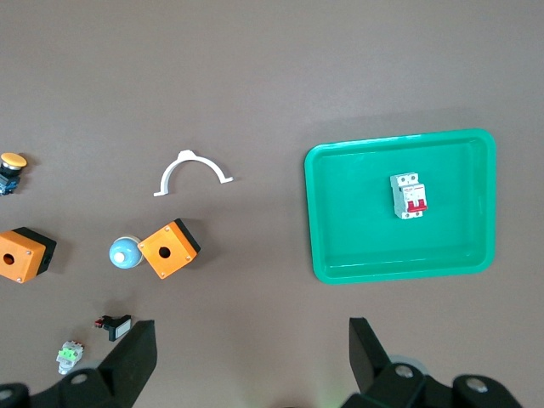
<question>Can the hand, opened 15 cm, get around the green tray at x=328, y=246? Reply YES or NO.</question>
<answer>NO</answer>
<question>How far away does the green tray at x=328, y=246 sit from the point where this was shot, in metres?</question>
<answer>0.634 m</answer>
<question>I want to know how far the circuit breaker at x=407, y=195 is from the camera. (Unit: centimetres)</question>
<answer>54.3 cm</answer>
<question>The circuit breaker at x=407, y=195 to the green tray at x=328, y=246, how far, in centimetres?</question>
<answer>17.6 cm</answer>
